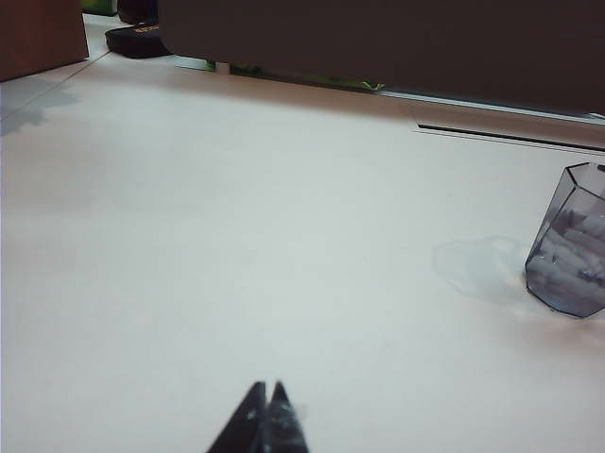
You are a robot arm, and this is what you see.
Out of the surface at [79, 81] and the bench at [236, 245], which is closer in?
the bench at [236, 245]
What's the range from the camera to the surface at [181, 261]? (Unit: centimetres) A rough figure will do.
roughly 34 centimetres
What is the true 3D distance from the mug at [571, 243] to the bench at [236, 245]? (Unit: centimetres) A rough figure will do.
roughly 26 centimetres
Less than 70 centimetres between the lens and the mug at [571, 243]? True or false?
true
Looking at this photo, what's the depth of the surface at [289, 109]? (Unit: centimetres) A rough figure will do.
roughly 65 centimetres
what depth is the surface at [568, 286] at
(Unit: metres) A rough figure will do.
roughly 0.34 metres
